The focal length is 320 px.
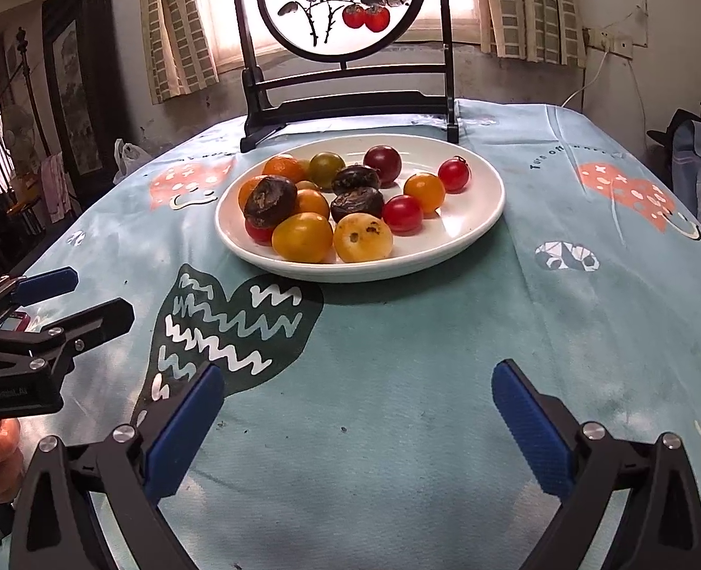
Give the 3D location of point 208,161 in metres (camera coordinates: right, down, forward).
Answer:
(-0.235, -0.198, 0.467)

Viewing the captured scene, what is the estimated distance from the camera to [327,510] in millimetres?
117

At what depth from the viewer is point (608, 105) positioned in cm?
72.4

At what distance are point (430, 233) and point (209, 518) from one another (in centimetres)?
24.1

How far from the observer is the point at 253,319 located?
20.9 cm

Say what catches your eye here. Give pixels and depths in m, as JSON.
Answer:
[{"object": "dark wooden screen stand", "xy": [349, 101], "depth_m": 0.477}]

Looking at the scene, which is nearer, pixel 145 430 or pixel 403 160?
pixel 145 430

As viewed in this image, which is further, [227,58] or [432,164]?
[227,58]

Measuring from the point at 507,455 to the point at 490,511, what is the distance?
28mm

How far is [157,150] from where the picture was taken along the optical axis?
4.385 feet

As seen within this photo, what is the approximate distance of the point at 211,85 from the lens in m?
1.08

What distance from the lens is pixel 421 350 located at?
17.4 centimetres

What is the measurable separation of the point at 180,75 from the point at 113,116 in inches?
22.11

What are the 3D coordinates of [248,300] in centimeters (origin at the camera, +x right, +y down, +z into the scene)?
(-7.2, 1.1, 22.1)

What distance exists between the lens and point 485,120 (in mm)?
480

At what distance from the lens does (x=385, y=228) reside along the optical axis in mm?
203

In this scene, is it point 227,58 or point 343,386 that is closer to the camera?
point 343,386

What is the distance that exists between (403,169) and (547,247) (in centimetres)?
18.4
